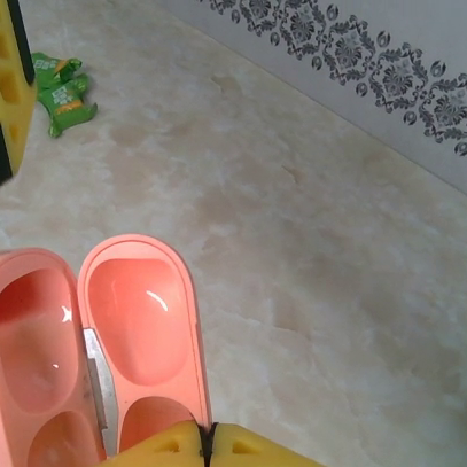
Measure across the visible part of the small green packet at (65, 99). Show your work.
Physical span ~ 4.4 cm
Endpoints: (60, 86), (76, 123)
Span in the image = sqrt((76 - 60)**2 + (123 - 86)**2) = 40 px
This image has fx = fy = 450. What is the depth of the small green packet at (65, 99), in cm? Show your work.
Distance = focal length * physical span / span in the image = 450 * 4.4 / 40 = 49.5 cm
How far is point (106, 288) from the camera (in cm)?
8.7
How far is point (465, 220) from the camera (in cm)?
45.1
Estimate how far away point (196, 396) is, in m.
0.086
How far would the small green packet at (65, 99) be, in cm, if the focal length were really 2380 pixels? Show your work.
Distance = focal length * physical span / span in the image = 2380 * 4.4 / 40 = 261.8 cm
